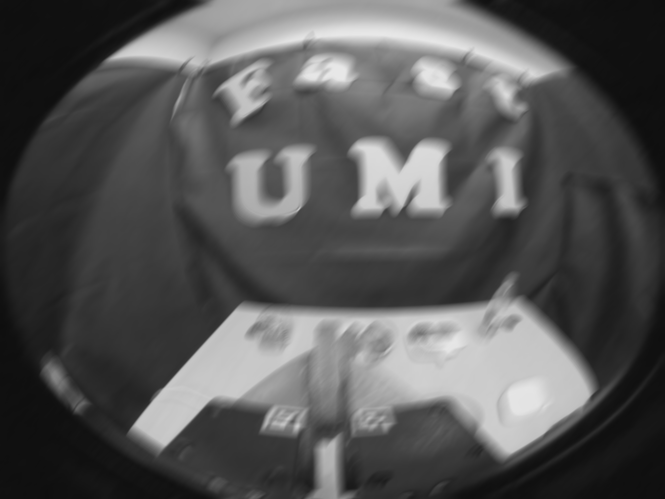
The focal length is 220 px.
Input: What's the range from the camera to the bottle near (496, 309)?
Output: around 18.7 inches
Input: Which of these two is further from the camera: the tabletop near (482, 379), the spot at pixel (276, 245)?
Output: the spot at pixel (276, 245)
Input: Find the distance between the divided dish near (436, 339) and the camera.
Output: around 21.3 inches
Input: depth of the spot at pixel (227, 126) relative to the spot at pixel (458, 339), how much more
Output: around 7.5 inches
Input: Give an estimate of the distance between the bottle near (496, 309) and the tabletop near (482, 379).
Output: around 8.9 inches
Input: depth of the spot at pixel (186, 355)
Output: around 27.8 inches
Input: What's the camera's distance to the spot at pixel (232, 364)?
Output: around 18.7 inches
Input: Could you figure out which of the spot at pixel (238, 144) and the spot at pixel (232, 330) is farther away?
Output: the spot at pixel (238, 144)
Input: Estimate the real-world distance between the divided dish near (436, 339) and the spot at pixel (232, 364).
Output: around 22.5 inches
